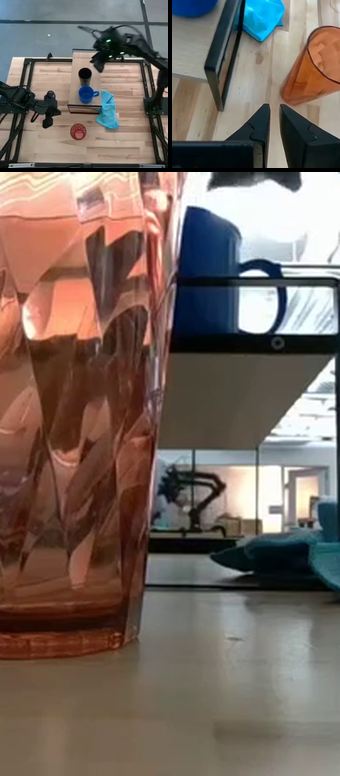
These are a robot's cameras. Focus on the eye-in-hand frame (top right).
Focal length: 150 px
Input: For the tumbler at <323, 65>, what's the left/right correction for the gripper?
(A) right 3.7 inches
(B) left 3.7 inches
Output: (A)
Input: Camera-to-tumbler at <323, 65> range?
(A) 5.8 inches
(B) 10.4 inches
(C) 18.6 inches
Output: (B)
